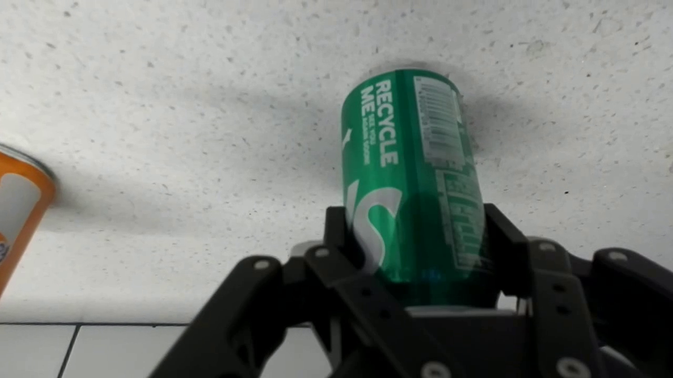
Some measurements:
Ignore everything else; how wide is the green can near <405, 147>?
0.053 m.
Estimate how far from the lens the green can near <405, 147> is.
0.146 m.
